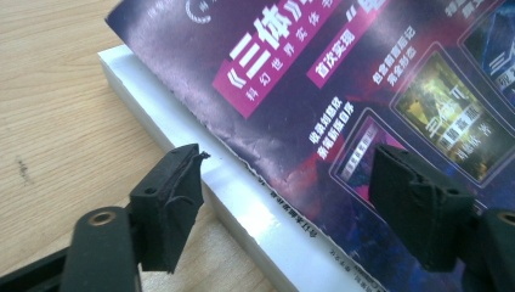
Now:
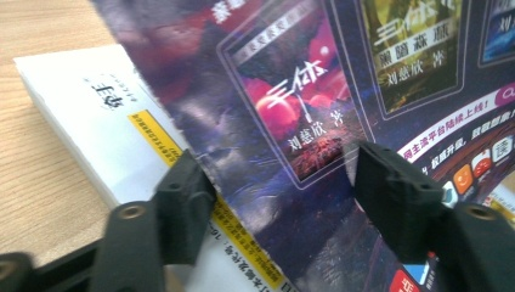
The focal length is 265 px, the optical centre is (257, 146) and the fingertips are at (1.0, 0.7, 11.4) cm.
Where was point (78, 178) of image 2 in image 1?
[148, 141]
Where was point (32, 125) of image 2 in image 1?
[109, 102]
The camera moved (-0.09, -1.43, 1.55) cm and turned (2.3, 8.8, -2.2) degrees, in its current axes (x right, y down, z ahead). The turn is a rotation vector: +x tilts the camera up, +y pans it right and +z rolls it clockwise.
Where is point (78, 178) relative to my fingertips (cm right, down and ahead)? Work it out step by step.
In image 1: (148, 141)
Lens distortion: small
With the camera's turn undone = (148, 141) rotated by (-2.3, -8.8, 2.2) degrees = (97, 146)
Disparity in y = 146 − 178 = -32 px
Pixels from centre = 146 − 146 = 0 px
Depth = (focal length × move down − pixels from centre × move ahead) ÷ disparity = (265 × (-1.43) − 0 × 1.55) ÷ (-32) = (-378.95 − 0) ÷ (-32) = -378.95 ÷ (-32) = 11.8 cm
Right of the camera = (x − centre x) × depth ÷ focal length = (78 − 257) × 11.8 ÷ 265 = -8.0 cm
Down from the camera = (y − centre y) × depth ÷ focal length = (178 − 146) × 11.8 ÷ 265 = 1.4 cm
Offset = (right, down, depth) − fingertips = (-8.0, 1.4, 11.8) − (1.0, 0.7, 11.4) = (-9.0, 0.7, 0.4) cm
Between the fingers? no
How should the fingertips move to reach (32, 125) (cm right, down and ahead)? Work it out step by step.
In image 1: (109, 102)
Lens distortion: small
With the camera's turn undone = (109, 102) rotated by (-2.3, -8.8, 2.2) degrees = (53, 102)
Disparity in y = 102 − 125 = -23 px
Pixels from centre = 102 − 146 = -44 px
Depth = (focal length × move down − pixels from centre × move ahead) ÷ disparity = (265 × (-1.43) − (-44) × 1.55) ÷ (-23) = (-378.95 − (-68.2)) ÷ (-23) = -310.75 ÷ (-23) = 13.5 cm
Right of the camera ≈ -11.7 cm
Down from the camera ≈ -1.1 cm
Offset = (right, down, depth) − fingertips = (-11.7, -1.1, 13.5) − (1.0, 0.7, 11.4) = (-12.7, -1.8, 2.1) cm
Between the fingers? no
